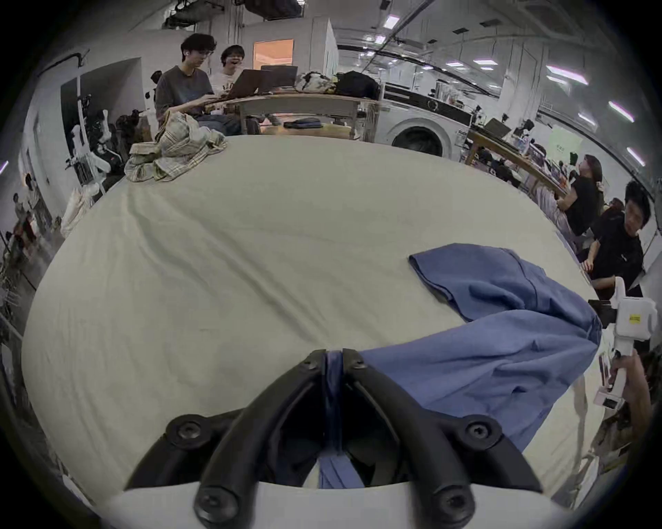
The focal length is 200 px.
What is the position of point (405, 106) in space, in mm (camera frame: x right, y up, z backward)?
(412, 877, -801)

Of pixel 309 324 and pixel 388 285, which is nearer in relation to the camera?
pixel 309 324

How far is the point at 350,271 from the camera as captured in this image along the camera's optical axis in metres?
0.229

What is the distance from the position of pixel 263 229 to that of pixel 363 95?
108.5 centimetres

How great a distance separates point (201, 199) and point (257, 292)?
0.251 metres

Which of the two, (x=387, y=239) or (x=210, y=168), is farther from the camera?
(x=210, y=168)

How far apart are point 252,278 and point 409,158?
65.9cm

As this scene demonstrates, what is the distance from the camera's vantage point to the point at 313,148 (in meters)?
0.545

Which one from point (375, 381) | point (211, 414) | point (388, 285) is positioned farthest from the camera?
point (388, 285)

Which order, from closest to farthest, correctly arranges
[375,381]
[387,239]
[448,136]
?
[375,381], [387,239], [448,136]

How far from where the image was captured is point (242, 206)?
0.299m

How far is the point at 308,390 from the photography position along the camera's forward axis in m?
0.072

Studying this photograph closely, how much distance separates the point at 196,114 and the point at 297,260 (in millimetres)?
1418

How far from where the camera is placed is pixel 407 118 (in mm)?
857

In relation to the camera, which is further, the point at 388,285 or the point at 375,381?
the point at 388,285

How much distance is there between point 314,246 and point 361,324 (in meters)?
0.117

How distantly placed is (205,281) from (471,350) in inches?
11.12

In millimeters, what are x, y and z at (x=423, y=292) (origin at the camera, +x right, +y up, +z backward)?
(110, -33, -217)

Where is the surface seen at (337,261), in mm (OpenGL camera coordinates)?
(7, 4, -237)

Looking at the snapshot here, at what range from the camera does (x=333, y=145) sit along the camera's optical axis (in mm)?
594

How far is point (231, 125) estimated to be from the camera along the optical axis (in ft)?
3.354

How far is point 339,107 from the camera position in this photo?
88.2 centimetres

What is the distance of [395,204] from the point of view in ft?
1.143
